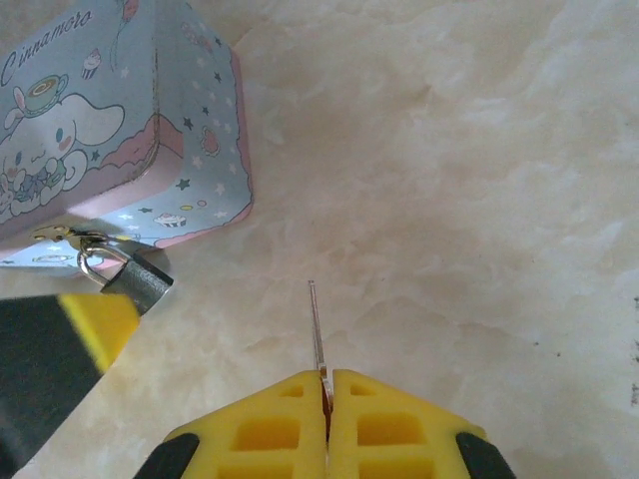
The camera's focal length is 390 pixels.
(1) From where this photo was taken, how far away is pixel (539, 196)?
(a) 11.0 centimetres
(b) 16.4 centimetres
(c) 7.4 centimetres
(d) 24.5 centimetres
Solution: (b)
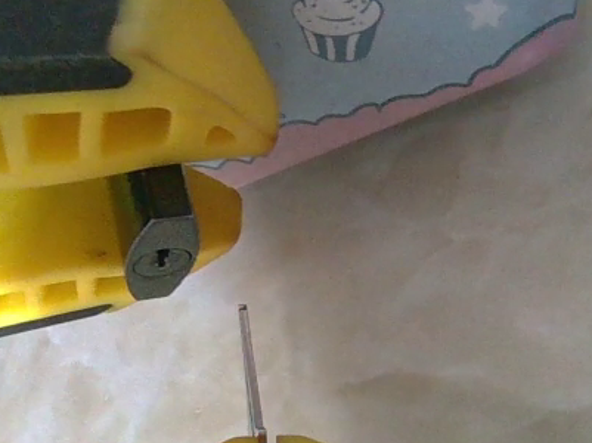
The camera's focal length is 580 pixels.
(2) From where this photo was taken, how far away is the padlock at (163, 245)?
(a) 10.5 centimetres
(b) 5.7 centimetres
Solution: (a)
